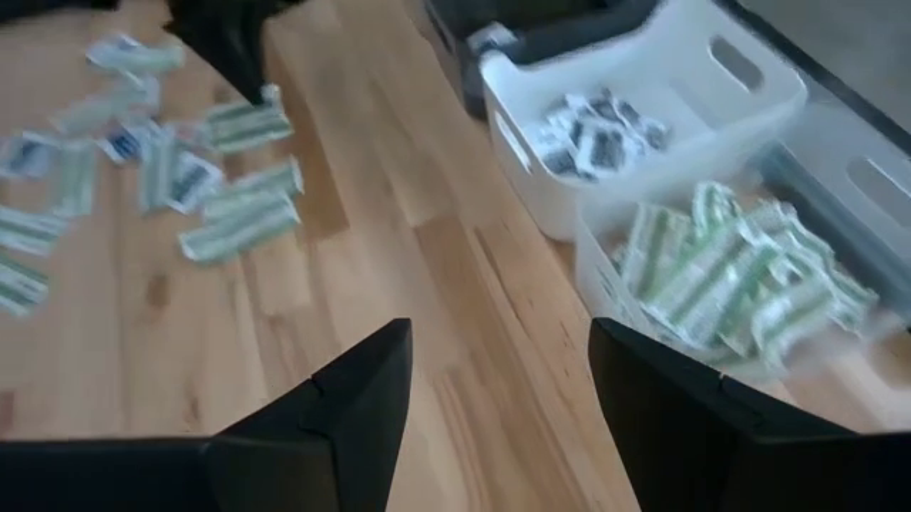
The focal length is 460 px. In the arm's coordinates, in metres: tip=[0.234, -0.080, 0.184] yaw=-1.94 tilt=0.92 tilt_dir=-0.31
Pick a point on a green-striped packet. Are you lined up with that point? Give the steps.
Green-striped packet: at (242, 229)
Going straight down, the gripper lands at: (509, 456)
Error right in the picture: about -0.206 m
Error up in the picture: about 0.171 m
Picture right, in the arm's axes = (cos(yaw), sin(yaw)) = (cos(-1.94), sin(-1.94)) = (-0.361, -0.933)
Picture up, in the arm's axes = (-sin(yaw), cos(yaw)) = (0.933, -0.361)
Move = error right * picture right + error up * picture up = -0.206 * (-0.361, -0.933) + 0.171 * (0.933, -0.361) = (0.234, 0.130) m
Target = tip + move = (0.234, -0.080) + (0.234, 0.130) = (0.468, 0.050) m
Distance to move = sqrt(0.234^2 + 0.130^2) = 0.268 m
Lined up (within 0.02 m)? 0.268 >= 0.02, so no
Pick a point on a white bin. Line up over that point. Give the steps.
White bin: at (691, 68)
Going straight down, the gripper lands at: (509, 456)
Error right in the picture: about 0.170 m
Error up in the picture: about 0.296 m
Picture right, in the arm's axes = (cos(yaw), sin(yaw)) = (cos(-1.94), sin(-1.94)) = (-0.361, -0.933)
Picture up, in the arm's axes = (-sin(yaw), cos(yaw)) = (0.933, -0.361)
Move = error right * picture right + error up * picture up = 0.170 * (-0.361, -0.933) + 0.296 * (0.933, -0.361) = (0.215, -0.265) m
Target = tip + move = (0.234, -0.080) + (0.215, -0.265) = (0.449, -0.345) m
Distance to move = sqrt(0.215^2 + (-0.265)^2) = 0.341 m
Lined up before the move (within 0.02 m)? 0.341 >= 0.02, so no
